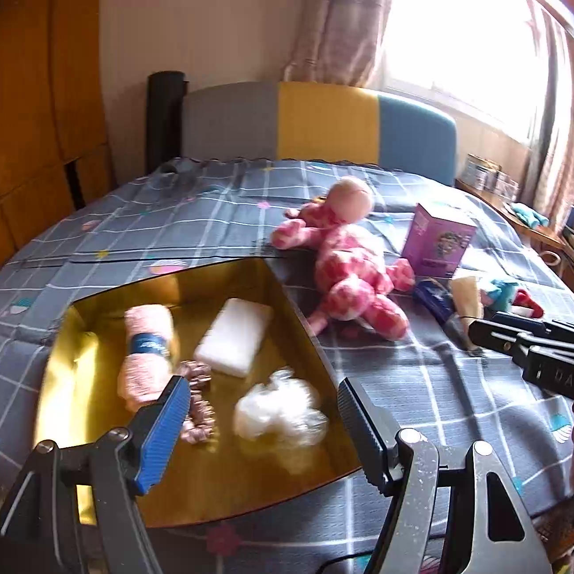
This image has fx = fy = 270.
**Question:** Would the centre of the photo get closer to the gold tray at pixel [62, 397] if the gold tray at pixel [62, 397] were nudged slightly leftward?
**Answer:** no

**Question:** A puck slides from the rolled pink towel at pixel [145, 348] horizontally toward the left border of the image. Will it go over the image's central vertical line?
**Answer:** no

